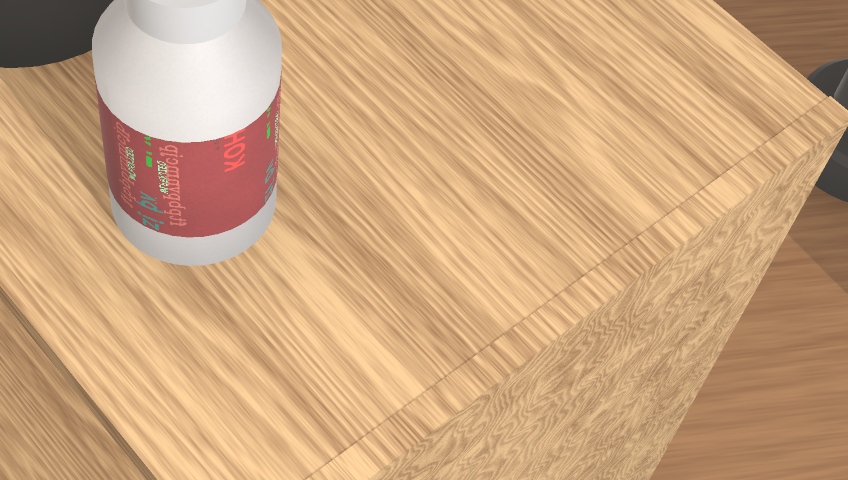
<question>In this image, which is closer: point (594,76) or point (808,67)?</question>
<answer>Point (594,76).</answer>
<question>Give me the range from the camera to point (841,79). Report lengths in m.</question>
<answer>0.86m.</answer>
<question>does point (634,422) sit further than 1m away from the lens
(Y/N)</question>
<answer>N.</answer>
